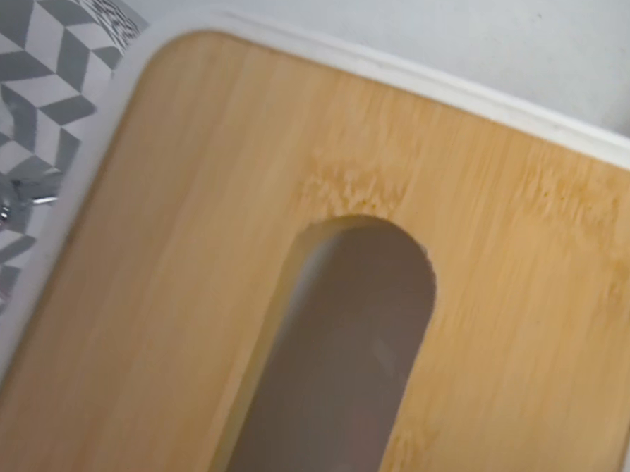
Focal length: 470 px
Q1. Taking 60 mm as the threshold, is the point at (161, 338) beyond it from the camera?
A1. yes

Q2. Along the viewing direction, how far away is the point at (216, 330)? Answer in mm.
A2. approximately 87 mm

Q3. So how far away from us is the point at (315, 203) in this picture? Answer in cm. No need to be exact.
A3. approximately 9 cm

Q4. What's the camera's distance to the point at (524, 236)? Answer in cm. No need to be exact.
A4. approximately 8 cm

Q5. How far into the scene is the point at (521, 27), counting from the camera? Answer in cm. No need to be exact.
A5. approximately 17 cm

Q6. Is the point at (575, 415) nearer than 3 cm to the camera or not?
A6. no

